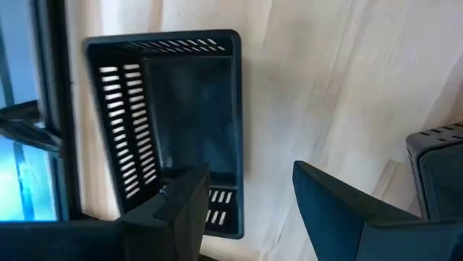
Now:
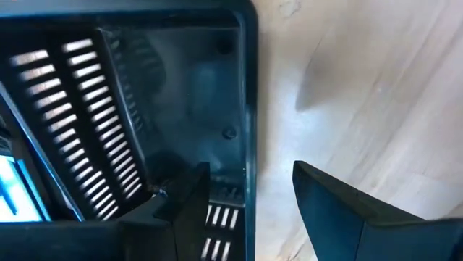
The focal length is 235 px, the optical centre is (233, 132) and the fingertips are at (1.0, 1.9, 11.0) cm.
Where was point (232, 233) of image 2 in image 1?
[227, 206]
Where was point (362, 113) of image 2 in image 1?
[308, 109]
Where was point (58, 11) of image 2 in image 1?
[127, 40]
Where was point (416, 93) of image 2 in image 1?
[337, 94]
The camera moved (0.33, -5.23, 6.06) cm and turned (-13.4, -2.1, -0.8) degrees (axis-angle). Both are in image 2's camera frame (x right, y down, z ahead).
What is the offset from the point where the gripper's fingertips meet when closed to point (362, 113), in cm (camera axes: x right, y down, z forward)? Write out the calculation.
Same point in image 1: (308, 109)
Lens distortion: small
With the camera's turn undone = (308, 109) rotated by (13.4, 2.1, 0.8) degrees = (323, 52)
Shift in y = 52 - 113 = -61 px
Pixels from centre = 52 - 132 = -80 px
Depth = (focal length × move down - pixels from centre × move ahead) / shift = (235 × (-5.23) - (-80) × 6.06) / (-61) = (-1229.05 - (-484.8)) / (-61) = -744.25 / (-61) = 12.2 cm
Right of the camera = (x - centre x) × depth / focal length = (362 - 233) × 12.2 / 235 = 6.7 cm
Down from the camera = (y - centre y) × depth / focal length = (113 - 132) × 12.2 / 235 = -1.0 cm
Offset = (right, down, depth) - fingertips = (6.7, -1.0, 12.2) - (1.0, 1.9, 11.0) = (5.7, -2.9, 1.2) cm
Between the fingers? no
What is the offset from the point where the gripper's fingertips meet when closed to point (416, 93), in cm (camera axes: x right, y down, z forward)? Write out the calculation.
Same point in image 1: (337, 94)
Lens distortion: small
With the camera's turn undone = (337, 94) rotated by (13.4, 2.1, 0.8) degrees = (356, 35)
Shift in x = 356 - 416 = -60 px
Pixels from centre = 356 - 233 = 123 px
Depth = (focal length × move right - pixels from centre × move ahead) / shift = (235 × 0.33 - 123 × 6.06) / (-60) = (77.55 - 745.38) / (-60) = -667.83 / (-60) = 11.1 cm
Right of the camera ≈ 8.8 cm
Down from the camera ≈ -1.9 cm
Offset = (right, down, depth) - fingertips = (8.8, -1.9, 11.1) - (1.0, 1.9, 11.0) = (7.8, -3.8, 0.1) cm
Between the fingers? no
